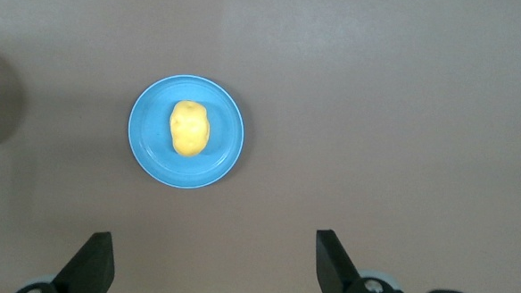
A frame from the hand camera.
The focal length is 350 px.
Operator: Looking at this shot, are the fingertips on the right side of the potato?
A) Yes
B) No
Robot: A)
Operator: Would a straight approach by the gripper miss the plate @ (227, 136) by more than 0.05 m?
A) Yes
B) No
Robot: B)
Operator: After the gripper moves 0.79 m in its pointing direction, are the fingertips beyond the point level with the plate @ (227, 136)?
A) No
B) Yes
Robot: B)
